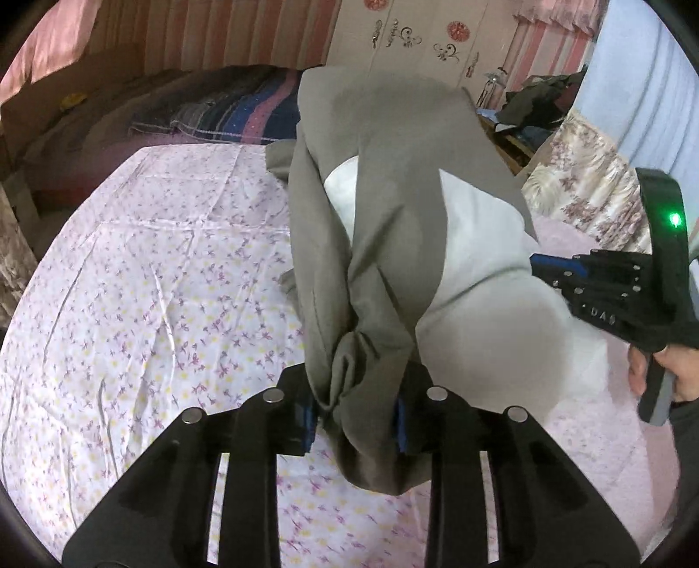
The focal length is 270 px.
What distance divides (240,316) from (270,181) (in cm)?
16.5

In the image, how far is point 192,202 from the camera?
224 millimetres

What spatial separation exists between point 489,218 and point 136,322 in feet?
0.782

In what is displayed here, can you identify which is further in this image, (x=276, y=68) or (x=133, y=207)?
(x=276, y=68)

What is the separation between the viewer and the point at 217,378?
0.136 metres

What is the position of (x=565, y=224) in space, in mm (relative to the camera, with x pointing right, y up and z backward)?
(484, 125, -453)

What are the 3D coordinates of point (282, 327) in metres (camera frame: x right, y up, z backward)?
(-0.043, -0.030, -0.169)

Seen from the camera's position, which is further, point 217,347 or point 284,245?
point 284,245

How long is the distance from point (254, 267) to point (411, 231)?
0.122 meters

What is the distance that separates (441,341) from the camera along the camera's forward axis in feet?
0.421

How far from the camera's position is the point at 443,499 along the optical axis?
0.040 meters

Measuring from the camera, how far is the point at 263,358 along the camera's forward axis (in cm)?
15.2

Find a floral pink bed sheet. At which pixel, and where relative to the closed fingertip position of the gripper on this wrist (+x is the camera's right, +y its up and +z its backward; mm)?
(153, 306), offset (-136, 17, -20)

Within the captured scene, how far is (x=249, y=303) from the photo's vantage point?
0.173 m

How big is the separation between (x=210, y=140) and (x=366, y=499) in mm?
1218

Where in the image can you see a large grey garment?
[393, 143]

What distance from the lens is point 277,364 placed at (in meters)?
0.152

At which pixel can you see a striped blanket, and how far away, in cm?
[236, 109], 94.6 cm

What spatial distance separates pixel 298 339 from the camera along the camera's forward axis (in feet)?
0.547

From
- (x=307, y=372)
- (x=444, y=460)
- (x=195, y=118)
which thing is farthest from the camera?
(x=195, y=118)
